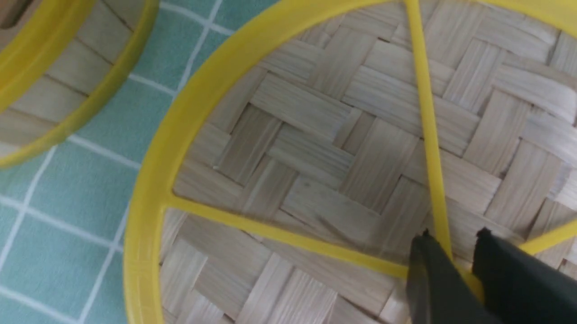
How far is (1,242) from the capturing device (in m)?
0.219

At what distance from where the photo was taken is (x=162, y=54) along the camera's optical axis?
0.760 ft

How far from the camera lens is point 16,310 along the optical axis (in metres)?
0.215

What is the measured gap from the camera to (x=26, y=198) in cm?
22.1

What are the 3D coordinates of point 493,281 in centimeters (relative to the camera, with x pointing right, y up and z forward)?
(4.6, -2.7, 9.7)

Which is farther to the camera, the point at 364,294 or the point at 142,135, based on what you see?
the point at 142,135

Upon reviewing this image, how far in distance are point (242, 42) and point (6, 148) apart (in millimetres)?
127

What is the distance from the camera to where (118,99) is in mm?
228

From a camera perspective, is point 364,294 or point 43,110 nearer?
point 364,294

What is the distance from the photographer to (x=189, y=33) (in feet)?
0.765

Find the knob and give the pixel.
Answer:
(473,284)

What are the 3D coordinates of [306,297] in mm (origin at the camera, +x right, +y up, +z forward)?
(4, -47, 151)

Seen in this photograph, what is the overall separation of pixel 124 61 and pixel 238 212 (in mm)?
115

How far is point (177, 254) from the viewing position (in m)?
0.165

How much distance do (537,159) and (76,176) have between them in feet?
0.716

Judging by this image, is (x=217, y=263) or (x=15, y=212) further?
(x=15, y=212)

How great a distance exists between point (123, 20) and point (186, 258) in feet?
0.404

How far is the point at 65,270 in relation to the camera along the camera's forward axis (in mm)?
217
